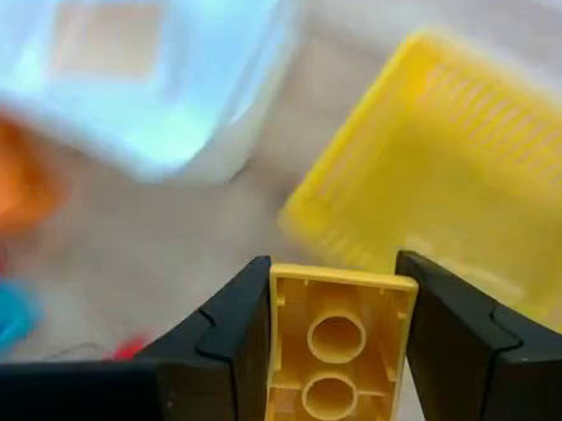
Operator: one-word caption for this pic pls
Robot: Gripping
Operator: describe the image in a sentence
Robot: A black two-finger gripper holds a yellow-orange toy brick with its hollow underside showing, above a blurry surface with a yellow basket, a pale translucent container and some colourful items.
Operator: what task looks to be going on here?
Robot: picking or placing a toy brick
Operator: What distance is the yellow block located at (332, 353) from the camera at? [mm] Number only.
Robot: 89
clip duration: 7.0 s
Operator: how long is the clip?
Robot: 7.0 s
